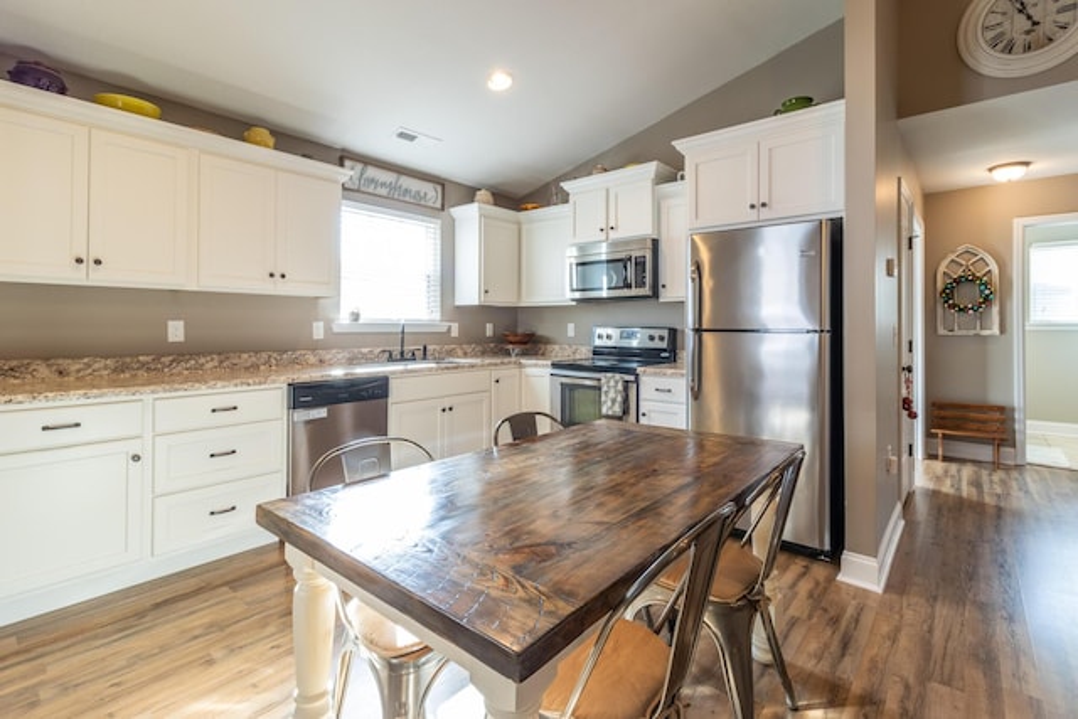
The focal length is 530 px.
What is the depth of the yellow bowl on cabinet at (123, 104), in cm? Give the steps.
Endpoints: (94, 95), (162, 113)
Physical size ≈ 33.3 cm
Size in pixels = sqrt((162 - 94)^2 + (113 - 95)^2) = 70 px
Distance = focal length * physical size / size in pixels = 530 * 33.3 / 70 = 252.1 cm
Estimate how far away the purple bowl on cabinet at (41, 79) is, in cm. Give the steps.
Endpoints: (7, 72), (67, 88)
Physical size ≈ 27.0 cm
Size in pixels = sqrt((67 - 7)^2 + (88 - 72)^2) = 62 px
Distance = focal length * physical size / size in pixels = 530 * 27.0 / 62 = 230.8 cm
